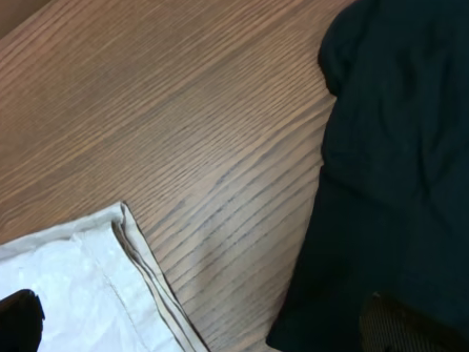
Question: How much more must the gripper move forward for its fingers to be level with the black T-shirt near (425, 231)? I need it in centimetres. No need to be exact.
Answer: 15

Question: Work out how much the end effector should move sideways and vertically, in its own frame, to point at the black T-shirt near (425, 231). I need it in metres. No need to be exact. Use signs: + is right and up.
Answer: [+0.17, -0.07]

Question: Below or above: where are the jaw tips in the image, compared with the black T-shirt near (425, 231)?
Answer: below

